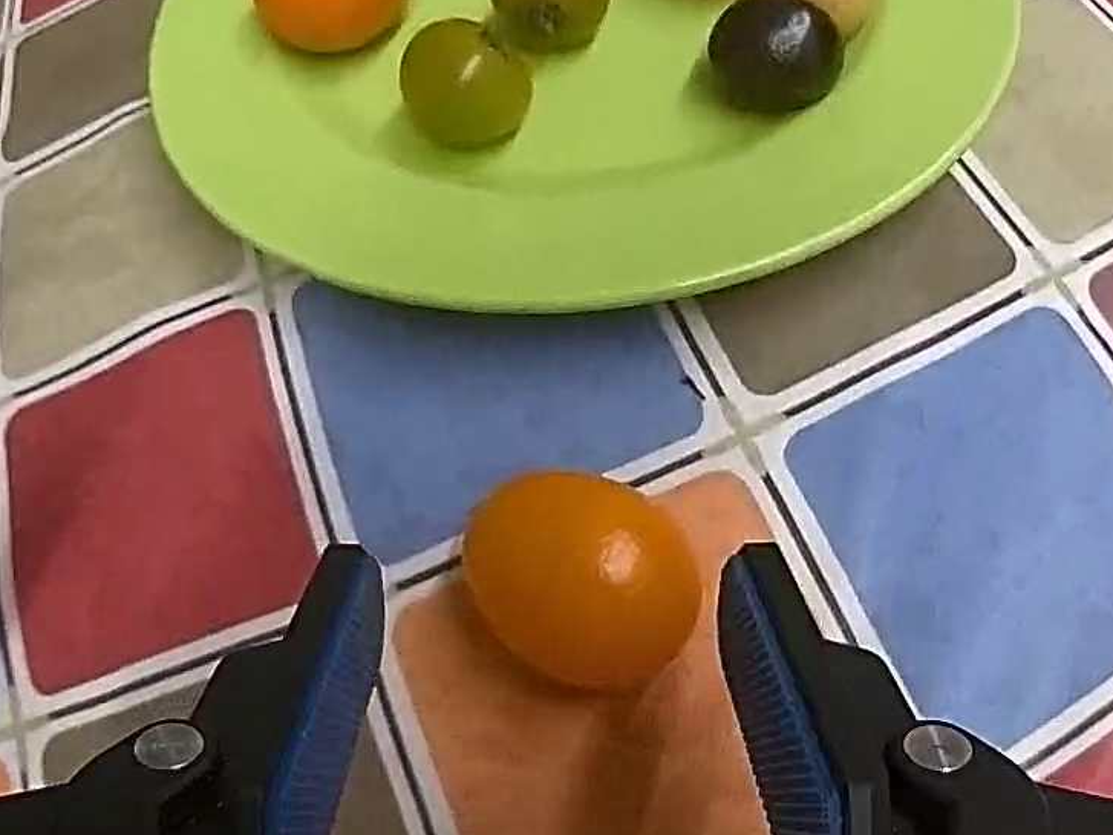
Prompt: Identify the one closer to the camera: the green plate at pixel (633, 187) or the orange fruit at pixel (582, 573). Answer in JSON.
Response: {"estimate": "orange fruit"}

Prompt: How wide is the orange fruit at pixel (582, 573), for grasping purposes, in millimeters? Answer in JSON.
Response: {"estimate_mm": 38}

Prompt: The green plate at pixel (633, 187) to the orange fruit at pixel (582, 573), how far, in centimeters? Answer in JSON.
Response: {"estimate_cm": 8.5}

